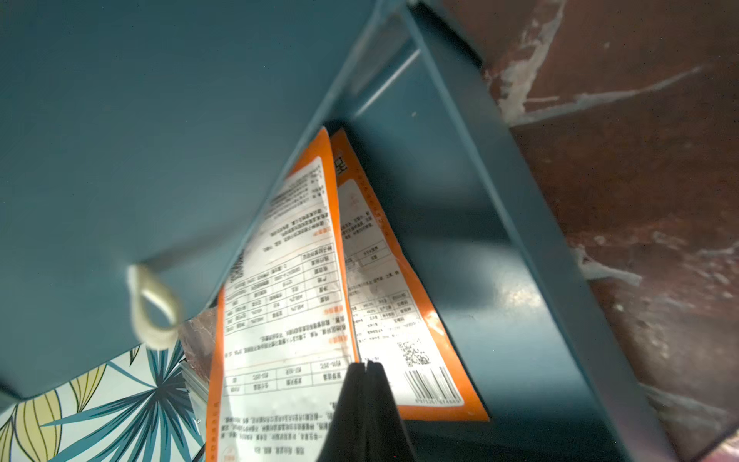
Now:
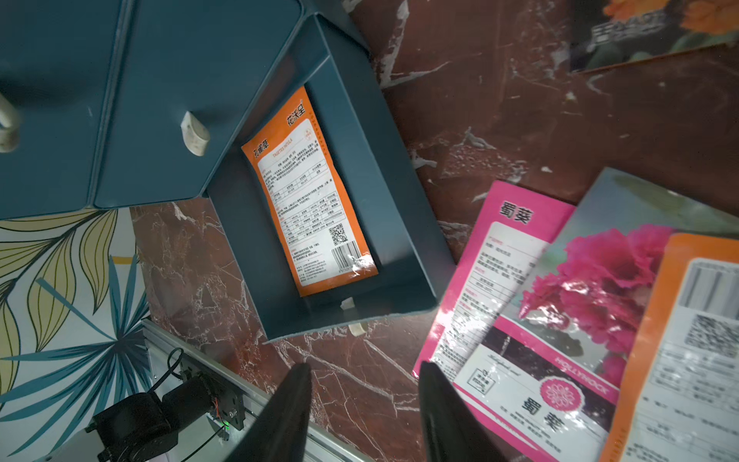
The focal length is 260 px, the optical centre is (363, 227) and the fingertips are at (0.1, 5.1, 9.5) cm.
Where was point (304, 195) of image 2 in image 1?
[350, 286]
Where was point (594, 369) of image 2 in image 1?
out of view
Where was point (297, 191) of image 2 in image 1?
[339, 279]
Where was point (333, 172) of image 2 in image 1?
[401, 261]
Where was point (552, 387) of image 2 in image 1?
out of view
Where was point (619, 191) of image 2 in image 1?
out of view
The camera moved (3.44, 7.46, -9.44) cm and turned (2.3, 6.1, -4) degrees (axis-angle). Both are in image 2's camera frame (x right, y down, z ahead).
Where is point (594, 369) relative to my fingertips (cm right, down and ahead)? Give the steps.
Same point in image 1: out of view, so can't triangulate
Depth by eye ~ 16.3 cm
Right of the camera ~ 14.6 cm
Down from the camera ~ 8.3 cm
From the fingertips = (right, down, depth) - fingertips = (14.6, 8.3, 16.3) - (0.1, 5.1, 9.5) = (14.5, 3.2, 6.8) cm
Between the fingers? no
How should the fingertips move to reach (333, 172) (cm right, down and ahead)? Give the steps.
Same point in image 1: (401, 261)
Lens distortion: small
Corrected for the turn = (401, 261) rotated by (-2.3, -6.1, 4) degrees = (370, 273)
Parallax in y = 273 - 172 = 101 px
Pixels from centre = 273 - 227 = 46 px
Depth = (focal length * move down - pixels from centre * move ahead) / parallax = (260 * 7.46 - 46 * (-9.44)) / 101 = (1939.6 - (-434.24)) / 101 = 2373.84 / 101 = 23.5 cm
Right of the camera ~ -2.7 cm
Down from the camera ~ -4.6 cm
From the fingertips = (right, down, depth) - fingertips = (-2.7, -4.6, 23.5) - (0.1, 5.1, 9.5) = (-2.8, -9.7, 14.0) cm
Between the fingers? no
